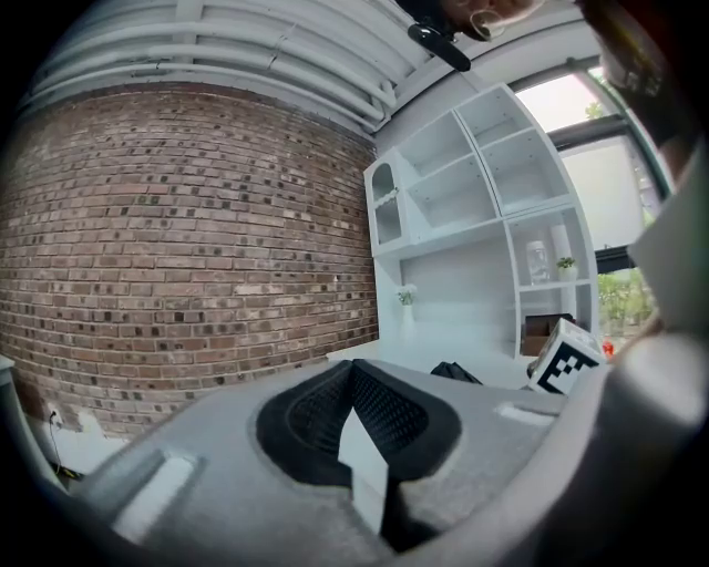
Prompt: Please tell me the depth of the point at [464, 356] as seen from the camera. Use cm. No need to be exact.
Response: 65cm from the camera.

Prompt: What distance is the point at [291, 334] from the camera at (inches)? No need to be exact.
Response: About 31in from the camera.

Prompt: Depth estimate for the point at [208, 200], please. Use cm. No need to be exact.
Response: About 59cm from the camera.

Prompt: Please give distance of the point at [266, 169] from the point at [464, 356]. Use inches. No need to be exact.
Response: The distance is about 55in.

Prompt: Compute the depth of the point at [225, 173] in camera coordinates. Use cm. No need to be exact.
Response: 64cm or so.

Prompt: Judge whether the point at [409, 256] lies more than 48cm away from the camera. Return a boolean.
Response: true

